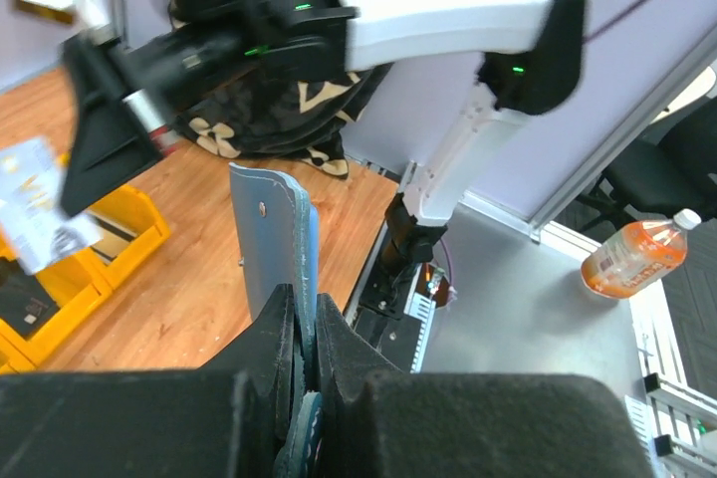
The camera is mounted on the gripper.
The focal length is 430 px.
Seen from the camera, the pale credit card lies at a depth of 11.8 inches.
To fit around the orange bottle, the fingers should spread 4.1 inches.
